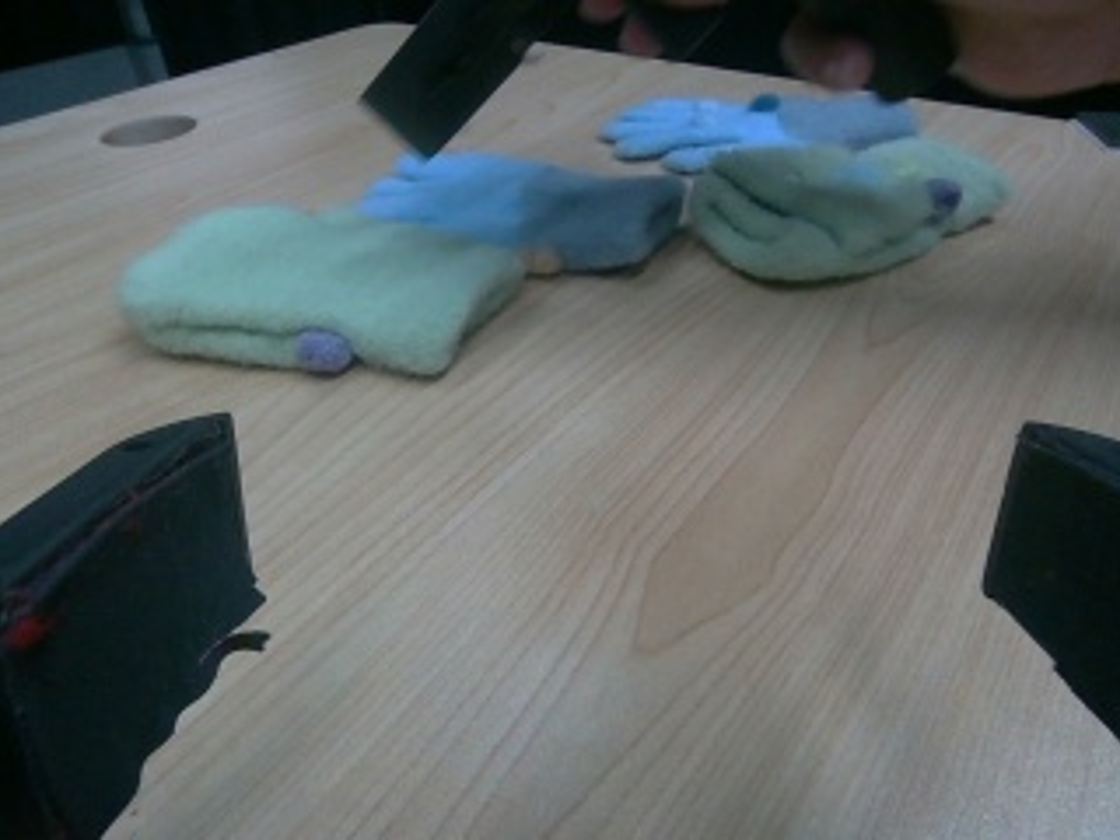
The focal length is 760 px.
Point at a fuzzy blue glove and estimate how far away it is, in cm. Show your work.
Pixel: (684, 131)
Edge pixels: (603, 138), (915, 128)
Span in pixels = √((915 - 603)² + (138 - 128)²) = 312 px
Actual span ≈ 13.5 cm
Distance = focal length × actual span / span in pixels = 760 × 13.5 / 312 = 32.9 cm
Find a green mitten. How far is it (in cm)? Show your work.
Pixel: (264, 274)
Edge pixels: (124, 278), (505, 301)
Span in pixels = √((505 - 124)² + (301 - 278)²) = 382 px
Actual span ≈ 11.5 cm
Distance = focal length × actual span / span in pixels = 760 × 11.5 / 382 = 22.9 cm
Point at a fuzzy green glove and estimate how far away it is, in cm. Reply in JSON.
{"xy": [810, 215], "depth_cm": 24.7}
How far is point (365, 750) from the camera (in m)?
0.133
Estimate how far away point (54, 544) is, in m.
0.063
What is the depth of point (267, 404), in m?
0.213
